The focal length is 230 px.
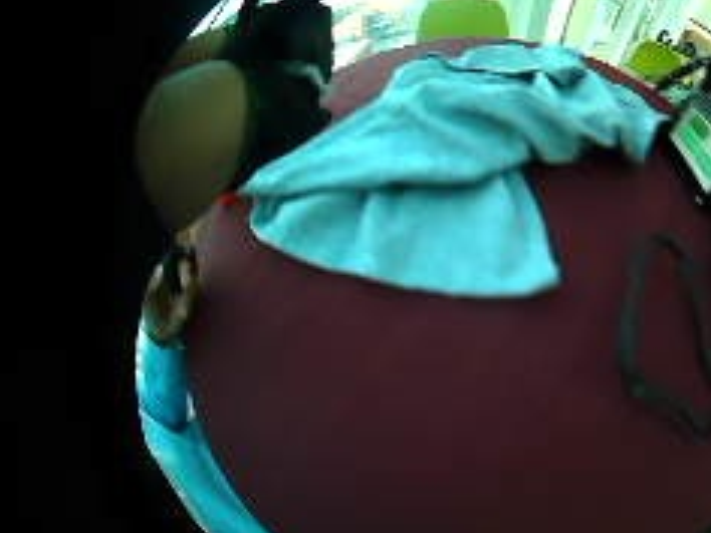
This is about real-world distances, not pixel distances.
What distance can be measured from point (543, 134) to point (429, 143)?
0.093 m

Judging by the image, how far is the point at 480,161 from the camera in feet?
0.464

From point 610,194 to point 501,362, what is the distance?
17.4 cm

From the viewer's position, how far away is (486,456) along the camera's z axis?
86mm

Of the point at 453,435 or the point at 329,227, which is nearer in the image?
the point at 453,435

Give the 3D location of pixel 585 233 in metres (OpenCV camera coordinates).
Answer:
(0.157, -0.029, 0.104)

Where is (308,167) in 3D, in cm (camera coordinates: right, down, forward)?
(-4.6, -8.5, 20.2)

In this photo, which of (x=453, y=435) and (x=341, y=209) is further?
(x=341, y=209)

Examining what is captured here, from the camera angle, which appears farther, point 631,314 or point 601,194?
point 601,194

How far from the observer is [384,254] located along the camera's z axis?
15.9 centimetres

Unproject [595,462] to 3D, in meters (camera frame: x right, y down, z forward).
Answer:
(0.122, 0.121, 0.049)

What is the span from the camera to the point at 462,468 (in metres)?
0.089

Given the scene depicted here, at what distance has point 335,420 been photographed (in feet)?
0.439

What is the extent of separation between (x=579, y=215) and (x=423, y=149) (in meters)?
0.134

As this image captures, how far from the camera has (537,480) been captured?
0.065 metres

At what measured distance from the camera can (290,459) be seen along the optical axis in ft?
0.453

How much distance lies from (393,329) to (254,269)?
0.149m

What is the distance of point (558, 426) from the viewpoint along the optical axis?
7.2 centimetres

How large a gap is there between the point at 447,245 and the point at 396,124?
12.9 centimetres

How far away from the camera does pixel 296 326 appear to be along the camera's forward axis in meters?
0.173

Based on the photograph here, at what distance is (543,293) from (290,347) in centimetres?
17.9
